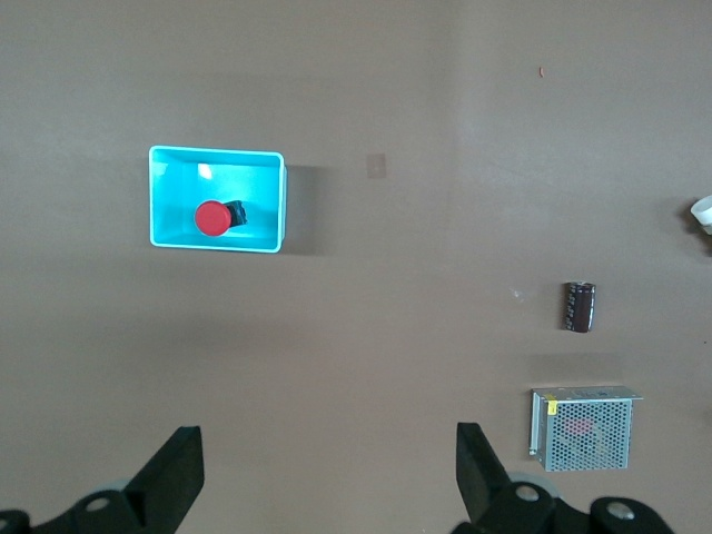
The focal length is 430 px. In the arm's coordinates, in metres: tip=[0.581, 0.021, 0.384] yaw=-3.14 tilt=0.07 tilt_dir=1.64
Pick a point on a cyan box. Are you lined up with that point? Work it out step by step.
Cyan box: at (216, 151)
Spot straight below the gripper: (350, 272)
Offset right in the picture ~ -0.140 m
Offset up in the picture ~ 0.145 m
Picture right, in the arm's axes = (cos(yaw), sin(yaw)) = (cos(-3.14), sin(-3.14)) = (-1.000, -0.002)
Picture up, in the arm's axes = (-sin(yaw), cos(yaw)) = (0.002, -1.000)
Move = offset right * picture right + offset up * picture up = -0.140 * (-1.000, -0.002) + 0.145 * (0.002, -1.000) = (0.140, -0.145) m
Target = tip + move = (0.581, 0.021) + (0.140, -0.145) = (0.721, -0.124) m
Length of the move = sqrt(0.140**2 + (-0.145)**2) = 0.202 m
Lined up (within 0.02 m)? 0.202 >= 0.02, so no
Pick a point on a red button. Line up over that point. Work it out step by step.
Red button: at (211, 218)
Spot straight below the gripper: (350, 272)
Offset right in the picture ~ -0.147 m
Offset up in the picture ~ 0.074 m
Picture right, in the arm's axes = (cos(yaw), sin(yaw)) = (cos(-3.14), sin(-3.14)) = (-1.000, -0.002)
Picture up, in the arm's axes = (-sin(yaw), cos(yaw)) = (0.002, -1.000)
Move = offset right * picture right + offset up * picture up = -0.147 * (-1.000, -0.002) + 0.074 * (0.002, -1.000) = (0.147, -0.074) m
Target = tip + move = (0.581, 0.021) + (0.147, -0.074) = (0.728, -0.053) m
Length of the move = sqrt(0.147**2 + (-0.074)**2) = 0.165 m
Already lined up (within 0.02 m)? 0.165 >= 0.02, so no
